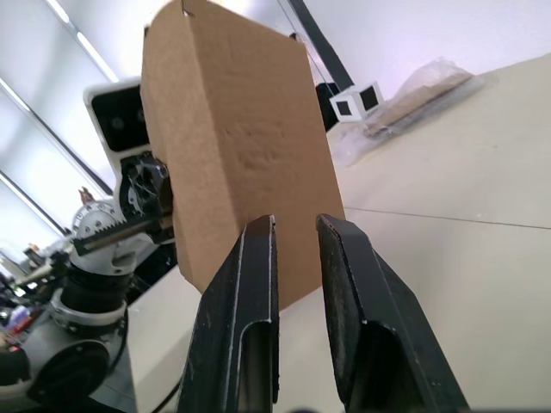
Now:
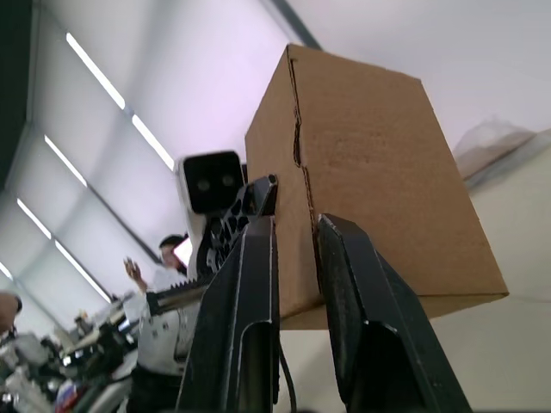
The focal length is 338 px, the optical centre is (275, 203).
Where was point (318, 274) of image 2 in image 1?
on the gripper
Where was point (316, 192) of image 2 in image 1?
moved
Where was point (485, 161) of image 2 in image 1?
[425, 99]
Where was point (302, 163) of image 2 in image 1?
moved
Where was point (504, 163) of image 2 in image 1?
[441, 101]
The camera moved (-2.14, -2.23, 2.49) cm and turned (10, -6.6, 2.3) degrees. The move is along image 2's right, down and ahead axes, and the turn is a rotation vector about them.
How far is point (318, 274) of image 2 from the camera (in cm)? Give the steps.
Same point in image 1: it moves with the camera, so can't triangulate
Depth by eye ≈ 9.7 cm
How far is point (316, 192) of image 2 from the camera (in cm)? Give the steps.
Same point in image 1: it moved, so can't triangulate
Depth by eye ≈ 10.9 cm
